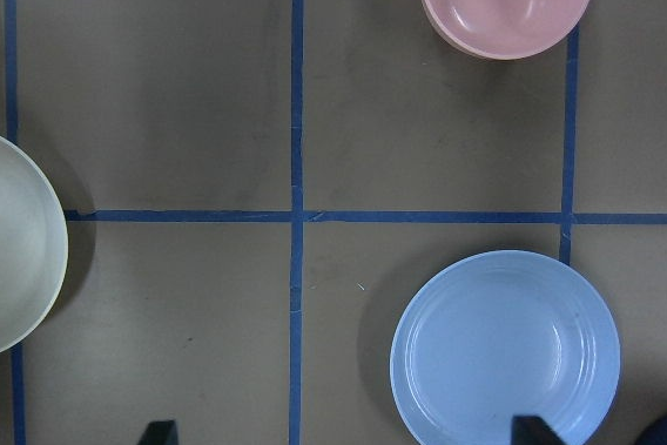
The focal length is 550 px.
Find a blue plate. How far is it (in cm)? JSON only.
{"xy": [507, 334], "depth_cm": 48.7}
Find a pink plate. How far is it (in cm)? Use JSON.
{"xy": [500, 5], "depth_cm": 46.2}
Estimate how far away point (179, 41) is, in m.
0.47
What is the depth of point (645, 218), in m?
0.48
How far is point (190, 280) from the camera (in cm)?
48.1
